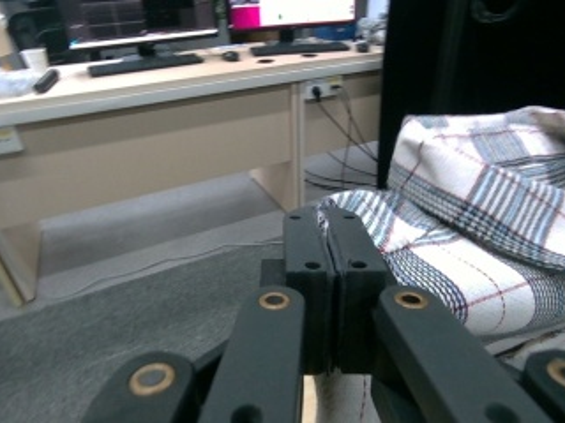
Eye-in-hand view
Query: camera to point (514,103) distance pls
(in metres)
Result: 1.254 m.
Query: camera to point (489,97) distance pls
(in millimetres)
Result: 1326 mm.
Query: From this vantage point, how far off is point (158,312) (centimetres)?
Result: 140.1 cm.
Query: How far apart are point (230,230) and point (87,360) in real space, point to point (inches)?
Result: 32.7 in.
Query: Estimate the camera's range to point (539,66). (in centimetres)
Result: 115.0 cm.
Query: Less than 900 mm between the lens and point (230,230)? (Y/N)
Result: N.
